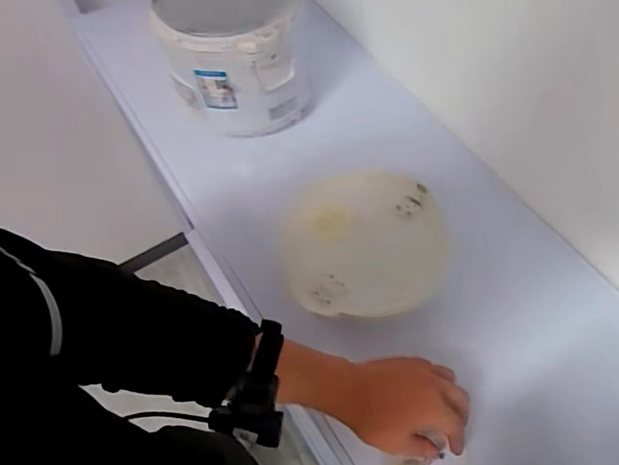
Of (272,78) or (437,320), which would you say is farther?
(272,78)

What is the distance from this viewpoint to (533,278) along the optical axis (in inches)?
24.56

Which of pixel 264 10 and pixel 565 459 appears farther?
pixel 264 10

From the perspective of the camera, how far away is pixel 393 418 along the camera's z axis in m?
0.48

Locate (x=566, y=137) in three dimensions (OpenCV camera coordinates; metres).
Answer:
(0.353, -0.131, 0.683)

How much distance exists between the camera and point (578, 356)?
57.9 cm

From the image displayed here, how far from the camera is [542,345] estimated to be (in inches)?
23.43

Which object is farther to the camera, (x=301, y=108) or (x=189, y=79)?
(x=301, y=108)

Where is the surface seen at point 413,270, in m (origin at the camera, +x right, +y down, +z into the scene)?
(0.134, 0.049, 0.655)

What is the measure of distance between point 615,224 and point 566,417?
0.848ft

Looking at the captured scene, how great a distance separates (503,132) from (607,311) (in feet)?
1.02

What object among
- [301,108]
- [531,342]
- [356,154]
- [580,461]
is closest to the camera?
[580,461]

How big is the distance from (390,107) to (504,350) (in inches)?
17.26

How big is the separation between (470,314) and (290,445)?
0.91 m

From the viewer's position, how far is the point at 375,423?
0.48 metres

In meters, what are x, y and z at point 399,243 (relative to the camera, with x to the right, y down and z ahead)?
(0.119, 0.014, 0.668)

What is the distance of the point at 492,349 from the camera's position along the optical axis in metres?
0.61

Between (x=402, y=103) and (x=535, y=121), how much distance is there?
0.720ft

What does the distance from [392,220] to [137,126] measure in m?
0.49

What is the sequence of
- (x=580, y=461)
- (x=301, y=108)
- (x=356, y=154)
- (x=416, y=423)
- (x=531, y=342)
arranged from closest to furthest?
(x=416, y=423) < (x=580, y=461) < (x=531, y=342) < (x=301, y=108) < (x=356, y=154)

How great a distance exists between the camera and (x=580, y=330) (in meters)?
0.59

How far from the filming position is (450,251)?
0.66m

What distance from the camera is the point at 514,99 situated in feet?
2.37
